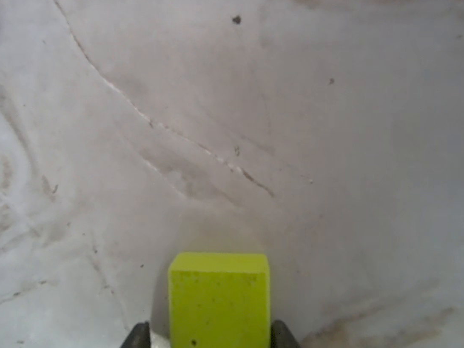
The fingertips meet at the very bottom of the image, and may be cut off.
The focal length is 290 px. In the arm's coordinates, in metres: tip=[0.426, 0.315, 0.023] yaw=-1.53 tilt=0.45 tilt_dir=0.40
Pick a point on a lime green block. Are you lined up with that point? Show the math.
Lime green block: at (217, 285)
Spot straight below the gripper: (212, 338)
Gap right in the image ≈ 0.004 m
Gap up in the image ≈ 0.023 m
Image right, in the arm's axes = (cos(yaw), sin(yaw)) = (cos(-1.53), sin(-1.53)) = (0.041, -0.999)
Image up, in the arm's axes = (-sin(yaw), cos(yaw)) = (0.999, 0.041)
Move = gap right · image right + gap up · image up = 0.004 · (0.041, -0.999) + 0.023 · (0.999, 0.041) = (0.023, -0.003) m
New position = tip + move = (0.426, 0.315) + (0.023, -0.003) = (0.449, 0.312) m
Distance to move = √(0.023² + (-0.003)²) = 0.023 m
Lined up (within 0.02 m)? 0.023 ≥ 0.02, so no
